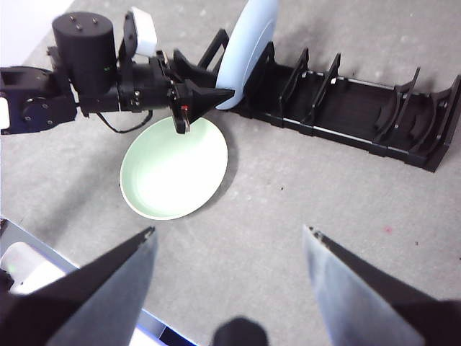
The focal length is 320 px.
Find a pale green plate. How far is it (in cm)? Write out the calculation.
Location: (171, 172)
Endpoints: (121, 167), (226, 170)
Span in the image = sqrt((226 - 121)^2 + (170 - 167)^2) = 105 px
Actual span: about 19.1 cm
Distance = focal length * actual span / span in the image = 320 * 19.1 / 105 = 58.2 cm
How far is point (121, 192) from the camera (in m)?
0.59
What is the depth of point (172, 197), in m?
0.56
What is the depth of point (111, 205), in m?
0.58
